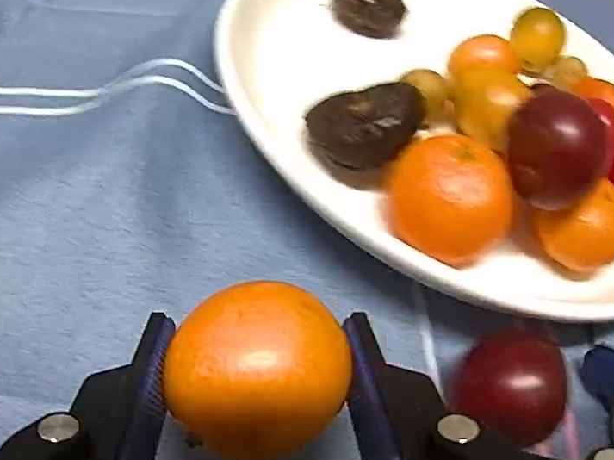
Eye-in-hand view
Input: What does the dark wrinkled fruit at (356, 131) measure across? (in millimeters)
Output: 29 mm
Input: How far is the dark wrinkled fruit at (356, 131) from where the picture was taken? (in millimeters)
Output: 184 mm
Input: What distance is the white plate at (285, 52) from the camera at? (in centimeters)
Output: 24.5 cm
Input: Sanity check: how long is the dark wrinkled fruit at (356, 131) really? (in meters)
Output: 0.042 m
